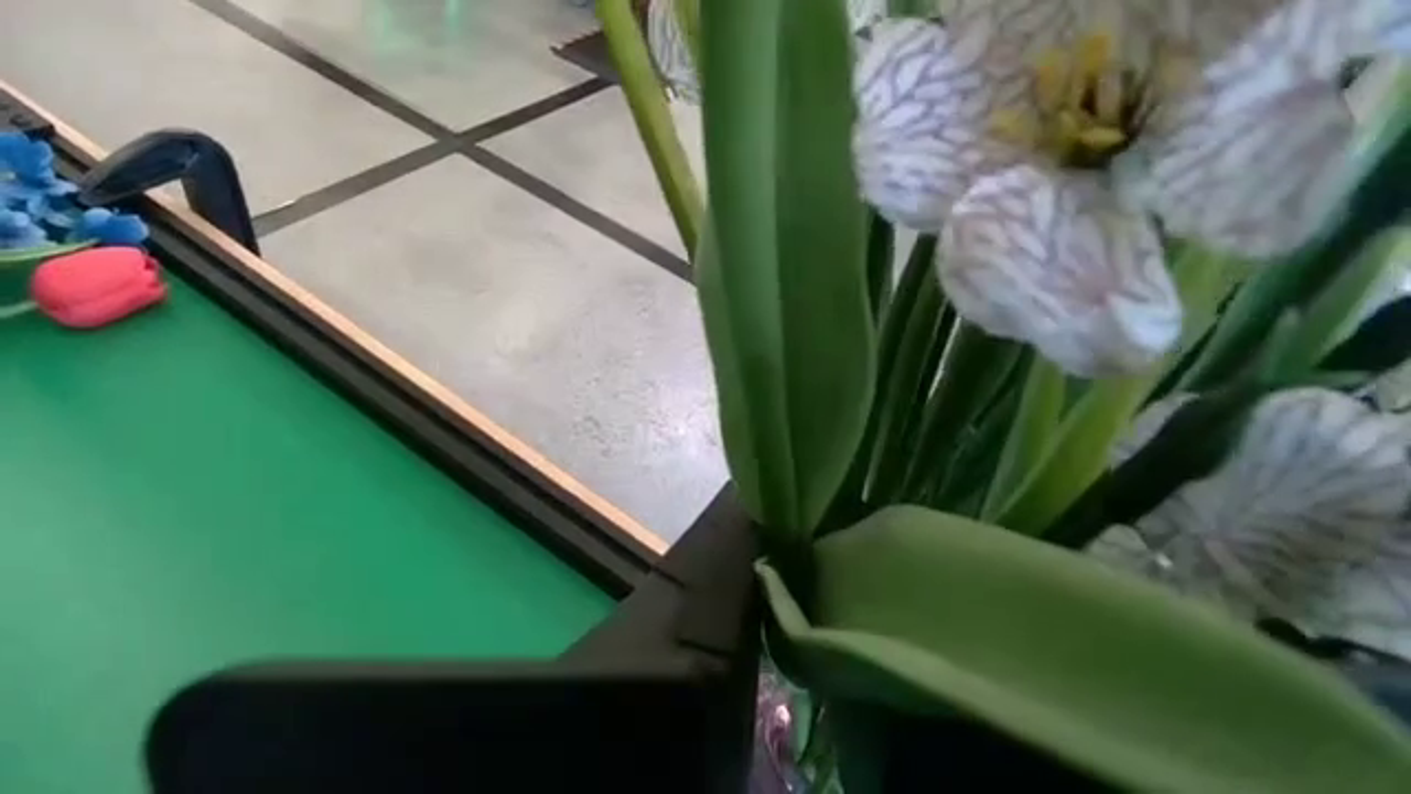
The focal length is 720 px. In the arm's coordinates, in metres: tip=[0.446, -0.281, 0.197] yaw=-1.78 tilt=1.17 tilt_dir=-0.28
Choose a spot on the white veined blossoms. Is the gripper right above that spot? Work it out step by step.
White veined blossoms: pixel (1059, 177)
Going straight down, the gripper lands at: (774, 516)
Gap right in the picture ≈ 0.017 m
Gap up in the picture ≈ 0.005 m
Picture right, in the arm's axes = (cos(yaw), sin(yaw)) = (cos(-1.78), sin(-1.78)) = (-0.208, -0.978)
Picture up, in the arm's axes = (-sin(yaw), cos(yaw)) = (0.978, -0.208)
Move = gap right · picture right + gap up · picture up = 0.017 · (-0.208, -0.978) + 0.005 · (0.978, -0.208) = (0.001, -0.018) m
New position = tip + move = (0.446, -0.281) + (0.001, -0.018) = (0.447, -0.299) m
Distance to move = √(0.001² + (-0.018)²) = 0.018 m
Lined up (within 0.02 m)? 0.018 < 0.02, so yes
